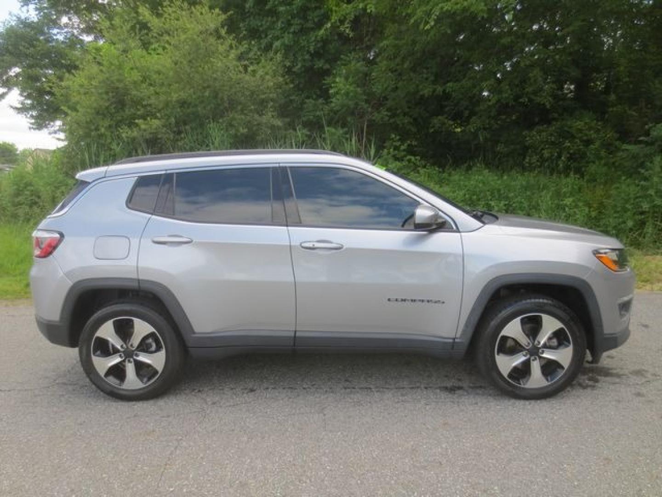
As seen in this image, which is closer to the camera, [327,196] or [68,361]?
[327,196]

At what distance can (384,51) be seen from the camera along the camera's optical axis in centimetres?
1173

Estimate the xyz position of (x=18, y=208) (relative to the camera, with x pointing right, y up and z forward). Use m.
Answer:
(-5.90, 0.76, 9.98)

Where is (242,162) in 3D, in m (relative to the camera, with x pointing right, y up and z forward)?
(-0.65, 0.63, 3.85)

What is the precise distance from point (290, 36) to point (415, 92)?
306 centimetres

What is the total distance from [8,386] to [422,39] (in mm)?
9311

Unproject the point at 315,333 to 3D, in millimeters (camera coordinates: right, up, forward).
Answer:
(-108, -595, 3709)

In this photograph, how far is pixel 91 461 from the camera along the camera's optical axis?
3.03 metres

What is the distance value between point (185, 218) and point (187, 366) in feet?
4.52

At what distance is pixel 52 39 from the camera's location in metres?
20.8

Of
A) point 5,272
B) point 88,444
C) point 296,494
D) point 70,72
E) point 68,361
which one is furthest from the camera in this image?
point 70,72

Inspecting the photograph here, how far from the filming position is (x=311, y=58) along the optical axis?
1208cm

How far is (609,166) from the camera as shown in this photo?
10250mm

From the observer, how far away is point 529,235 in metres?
3.69

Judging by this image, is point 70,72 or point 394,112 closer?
point 394,112

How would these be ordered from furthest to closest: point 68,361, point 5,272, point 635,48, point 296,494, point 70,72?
point 70,72 > point 635,48 > point 5,272 > point 68,361 > point 296,494

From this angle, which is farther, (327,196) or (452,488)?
(327,196)

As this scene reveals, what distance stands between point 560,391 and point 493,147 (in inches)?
378

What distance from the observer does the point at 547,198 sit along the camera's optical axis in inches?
346

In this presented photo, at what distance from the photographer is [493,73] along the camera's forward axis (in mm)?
11156

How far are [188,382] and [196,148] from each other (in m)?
6.90

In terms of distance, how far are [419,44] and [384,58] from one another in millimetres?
1042

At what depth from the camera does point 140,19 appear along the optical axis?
12.9 metres
